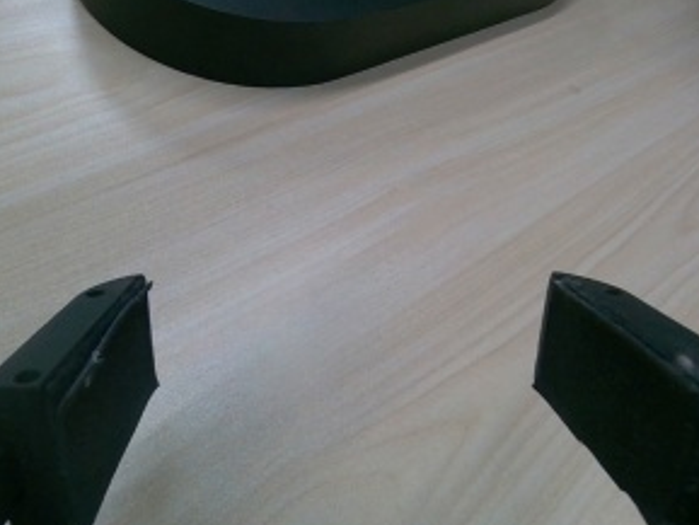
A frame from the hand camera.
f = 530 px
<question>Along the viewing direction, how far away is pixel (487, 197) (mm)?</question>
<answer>208 mm</answer>
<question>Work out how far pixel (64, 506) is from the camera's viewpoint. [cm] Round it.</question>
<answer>6 cm</answer>
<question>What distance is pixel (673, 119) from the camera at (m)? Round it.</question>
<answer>0.27 m</answer>
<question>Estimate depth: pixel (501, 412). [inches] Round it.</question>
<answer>6 in</answer>
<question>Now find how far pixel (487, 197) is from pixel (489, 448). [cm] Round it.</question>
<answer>10 cm</answer>
